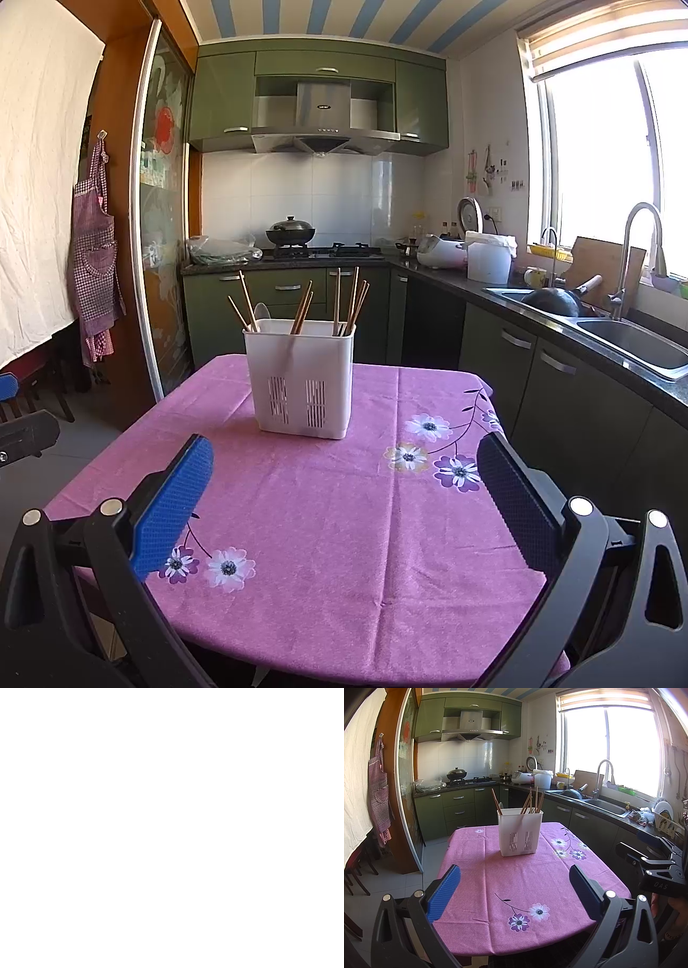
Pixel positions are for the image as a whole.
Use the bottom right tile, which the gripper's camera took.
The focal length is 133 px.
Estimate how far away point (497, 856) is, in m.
0.467
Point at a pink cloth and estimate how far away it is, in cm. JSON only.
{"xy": [529, 882], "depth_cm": 36.1}
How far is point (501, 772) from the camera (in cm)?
240.2
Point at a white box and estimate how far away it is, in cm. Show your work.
Position in the image: (520, 833)
Edge pixels: (519, 808), (523, 854)
Apparent size = √((523 - 519)² + (854 - 808)²) = 46 px
True size ≈ 16.4 cm
Distance = focal length × true size / apparent size = 133 × 16.4 / 46 = 47.4 cm
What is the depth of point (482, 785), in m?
1.790
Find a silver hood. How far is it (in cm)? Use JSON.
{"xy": [471, 730], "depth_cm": 143.1}
